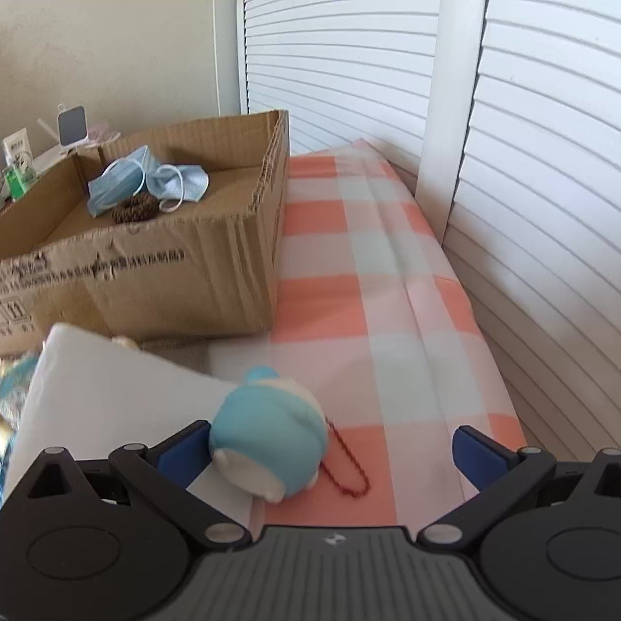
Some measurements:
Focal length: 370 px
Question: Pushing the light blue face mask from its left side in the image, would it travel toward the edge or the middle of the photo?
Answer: the middle

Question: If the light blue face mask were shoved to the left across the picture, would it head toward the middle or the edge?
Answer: the edge

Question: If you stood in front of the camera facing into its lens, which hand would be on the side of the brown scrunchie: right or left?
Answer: right

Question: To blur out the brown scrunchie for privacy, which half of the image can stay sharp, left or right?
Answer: right

